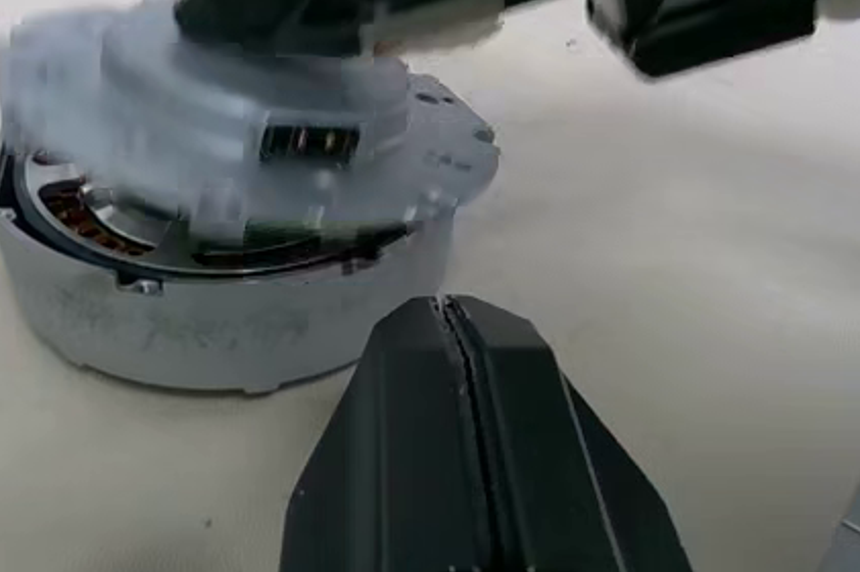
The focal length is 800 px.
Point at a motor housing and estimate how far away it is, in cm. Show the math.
Pixel: (211, 315)
Opposite edges: (169, 386), (259, 57)
Size in pixels = √((259 - 169)² + (386 - 57)²) = 341 px
Actual size ≈ 5.9 cm
Depth = focal length × actual size / size in pixels = 800 × 5.9 / 341 = 13.8 cm
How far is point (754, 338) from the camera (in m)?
0.172
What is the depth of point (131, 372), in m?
0.142
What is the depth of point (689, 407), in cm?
15.4
